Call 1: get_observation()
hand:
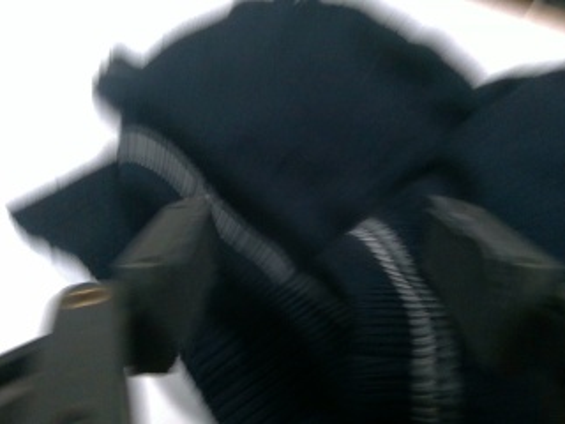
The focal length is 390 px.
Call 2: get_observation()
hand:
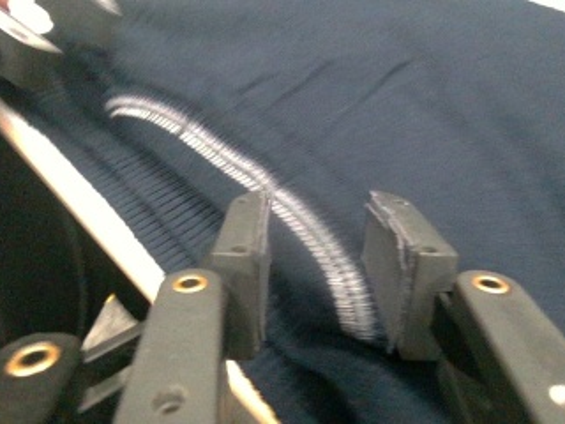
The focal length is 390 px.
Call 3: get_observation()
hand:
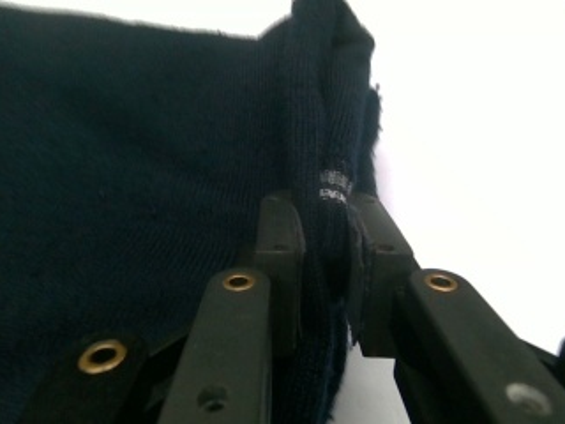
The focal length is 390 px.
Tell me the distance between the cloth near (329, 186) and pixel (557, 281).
100 mm
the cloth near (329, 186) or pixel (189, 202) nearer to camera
the cloth near (329, 186)
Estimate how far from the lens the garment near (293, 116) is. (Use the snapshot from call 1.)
202 mm
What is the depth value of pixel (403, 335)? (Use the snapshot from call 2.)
80 mm
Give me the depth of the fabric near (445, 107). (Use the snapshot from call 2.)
236 mm
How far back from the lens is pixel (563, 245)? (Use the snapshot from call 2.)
175 mm
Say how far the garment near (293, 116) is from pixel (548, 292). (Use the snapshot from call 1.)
155 mm
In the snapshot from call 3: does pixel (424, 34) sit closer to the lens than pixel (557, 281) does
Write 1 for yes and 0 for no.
0
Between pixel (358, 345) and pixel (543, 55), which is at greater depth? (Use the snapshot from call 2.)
pixel (543, 55)
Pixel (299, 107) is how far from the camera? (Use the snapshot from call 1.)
205 mm
